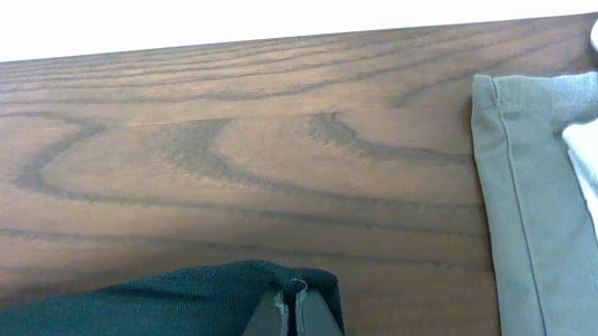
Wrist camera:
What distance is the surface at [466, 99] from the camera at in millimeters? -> 197 mm
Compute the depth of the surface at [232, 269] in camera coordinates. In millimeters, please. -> 156 mm
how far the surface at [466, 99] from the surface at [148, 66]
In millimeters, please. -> 195 mm
